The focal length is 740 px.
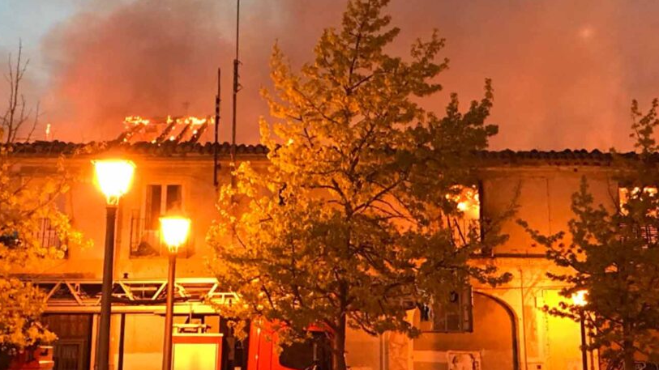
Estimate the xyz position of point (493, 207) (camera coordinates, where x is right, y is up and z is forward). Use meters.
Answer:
(4.63, -0.64, 20.78)

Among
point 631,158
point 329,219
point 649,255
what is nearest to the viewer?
point 329,219

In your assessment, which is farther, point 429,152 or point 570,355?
point 570,355

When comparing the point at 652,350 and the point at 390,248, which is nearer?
the point at 390,248

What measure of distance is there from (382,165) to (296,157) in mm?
1603

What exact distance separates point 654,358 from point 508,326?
5306 mm

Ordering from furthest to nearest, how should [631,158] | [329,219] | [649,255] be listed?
[631,158] → [649,255] → [329,219]

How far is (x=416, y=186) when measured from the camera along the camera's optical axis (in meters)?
13.0

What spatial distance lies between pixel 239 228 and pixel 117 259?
7.59 metres

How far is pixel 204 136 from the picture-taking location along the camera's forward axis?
23400 millimetres

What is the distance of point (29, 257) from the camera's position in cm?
1730

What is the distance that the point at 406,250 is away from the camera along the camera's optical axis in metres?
13.1

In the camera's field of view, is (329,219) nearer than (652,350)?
Yes

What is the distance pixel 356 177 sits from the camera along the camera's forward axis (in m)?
13.4

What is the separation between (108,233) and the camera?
10.6 metres

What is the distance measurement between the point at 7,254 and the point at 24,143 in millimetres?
5325

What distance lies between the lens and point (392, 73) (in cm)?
1341

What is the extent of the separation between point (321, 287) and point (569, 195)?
420 inches

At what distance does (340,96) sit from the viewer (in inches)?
531

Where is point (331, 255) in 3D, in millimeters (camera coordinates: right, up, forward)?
(44, -1210, 12766)

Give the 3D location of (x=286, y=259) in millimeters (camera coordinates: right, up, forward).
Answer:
(-741, -1287, 12858)

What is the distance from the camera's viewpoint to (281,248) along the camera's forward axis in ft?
42.2

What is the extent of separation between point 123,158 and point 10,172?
451 inches
